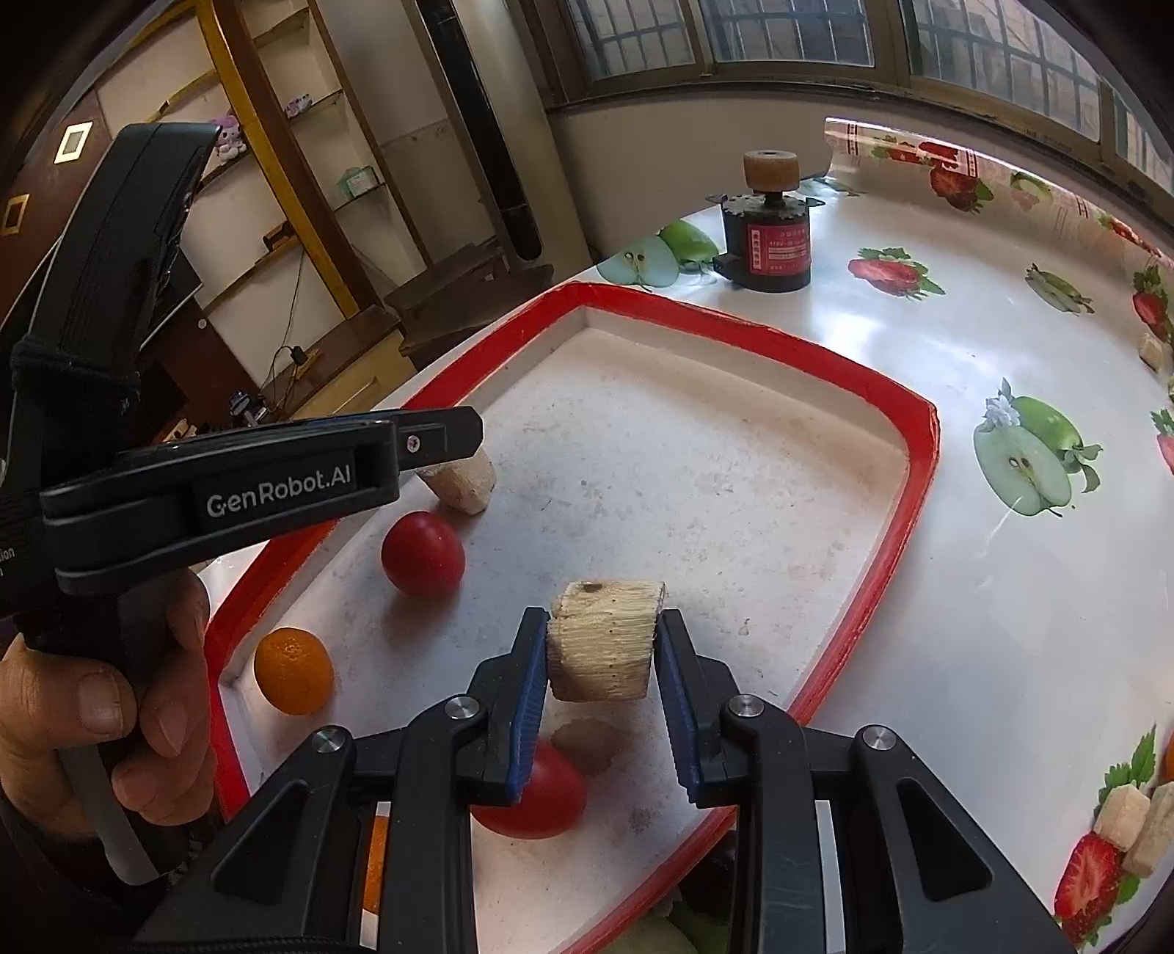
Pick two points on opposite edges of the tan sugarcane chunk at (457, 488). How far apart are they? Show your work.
Physical size ≈ 2.6 cm
Endpoints: (437, 496), (494, 474)
Size in the image = sqrt((494 - 437)^2 + (496 - 474)^2) = 61 px
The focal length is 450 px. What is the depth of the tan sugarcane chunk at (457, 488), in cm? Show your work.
Depth = focal length * physical size / size in the image = 450 * 2.6 / 61 = 19.2 cm
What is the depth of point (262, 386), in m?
1.50
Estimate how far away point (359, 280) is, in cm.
151.9
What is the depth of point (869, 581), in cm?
11.8
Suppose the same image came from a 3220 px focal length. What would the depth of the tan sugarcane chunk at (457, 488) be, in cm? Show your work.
Depth = focal length * physical size / size in the image = 3220 * 2.6 / 61 = 137.2 cm
